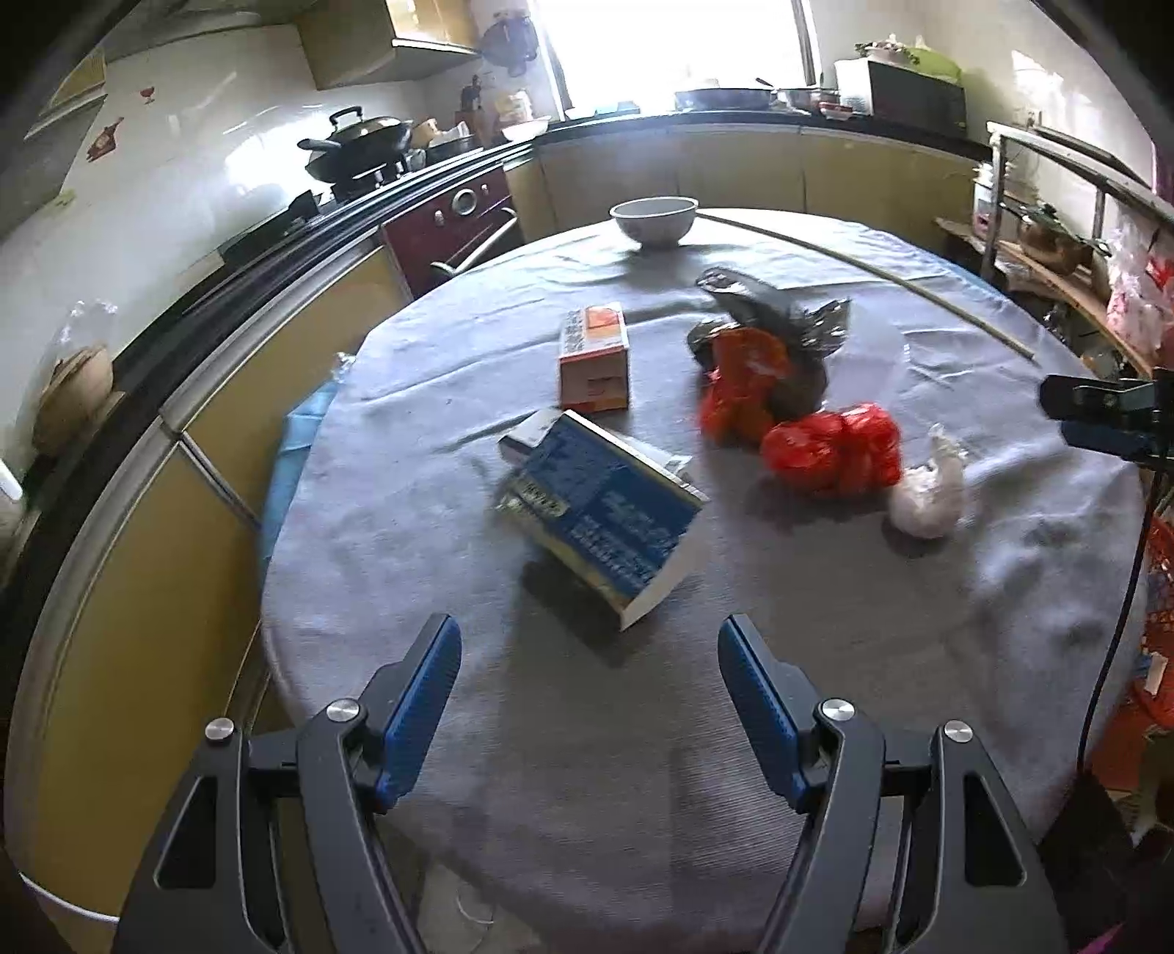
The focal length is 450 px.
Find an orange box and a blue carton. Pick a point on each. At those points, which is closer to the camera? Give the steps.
Orange box: at (593, 357), depth ≈ 28.6 cm
Blue carton: at (606, 518), depth ≈ 19.0 cm
Depths: 19.0 < 28.6
Closer: blue carton
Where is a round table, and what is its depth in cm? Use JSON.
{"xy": [734, 771], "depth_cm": 15.4}
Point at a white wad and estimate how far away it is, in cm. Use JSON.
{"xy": [929, 500], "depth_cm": 17.9}
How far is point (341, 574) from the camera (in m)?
0.264
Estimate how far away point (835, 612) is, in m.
0.188
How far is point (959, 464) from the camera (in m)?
0.174
